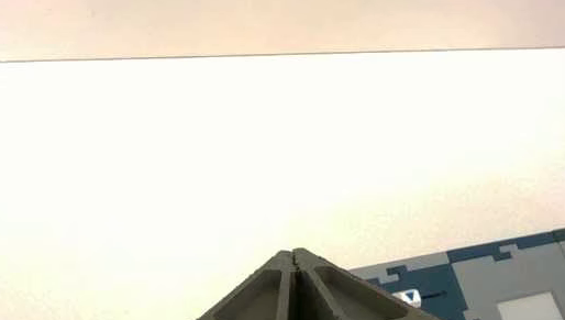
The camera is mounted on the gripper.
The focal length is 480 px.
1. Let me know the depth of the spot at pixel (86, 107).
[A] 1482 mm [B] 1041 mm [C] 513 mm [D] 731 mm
[C] 513 mm
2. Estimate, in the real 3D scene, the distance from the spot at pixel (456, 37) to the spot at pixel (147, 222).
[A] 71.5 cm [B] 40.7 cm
[B] 40.7 cm
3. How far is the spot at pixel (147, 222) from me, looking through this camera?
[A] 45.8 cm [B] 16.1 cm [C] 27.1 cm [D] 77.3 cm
[A] 45.8 cm
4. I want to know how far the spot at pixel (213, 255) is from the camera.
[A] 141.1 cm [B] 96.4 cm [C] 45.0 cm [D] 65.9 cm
[C] 45.0 cm
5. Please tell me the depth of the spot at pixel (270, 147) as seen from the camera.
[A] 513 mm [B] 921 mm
[A] 513 mm
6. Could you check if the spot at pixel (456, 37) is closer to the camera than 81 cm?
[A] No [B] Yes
[B] Yes
